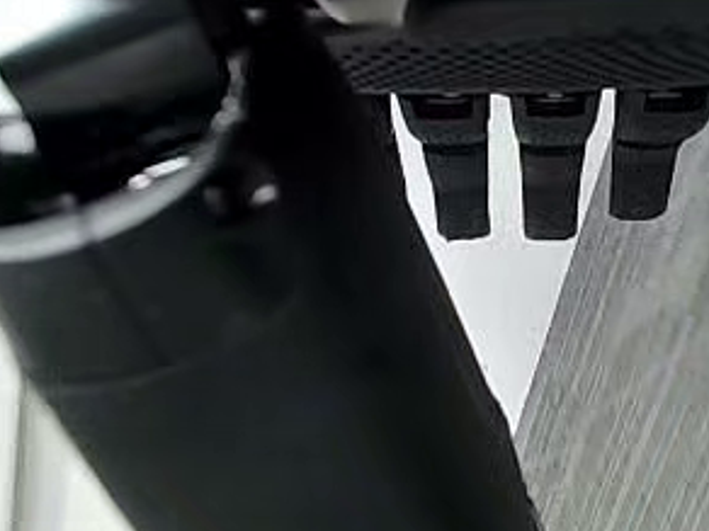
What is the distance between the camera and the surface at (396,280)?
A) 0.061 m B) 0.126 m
A

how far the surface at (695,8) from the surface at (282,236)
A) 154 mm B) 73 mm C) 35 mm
C

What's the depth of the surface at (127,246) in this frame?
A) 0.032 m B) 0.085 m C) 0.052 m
C

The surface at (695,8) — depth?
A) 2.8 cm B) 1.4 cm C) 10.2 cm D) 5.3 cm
D

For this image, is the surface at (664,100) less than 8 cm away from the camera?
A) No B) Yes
A

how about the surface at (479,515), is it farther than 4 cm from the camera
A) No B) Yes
B

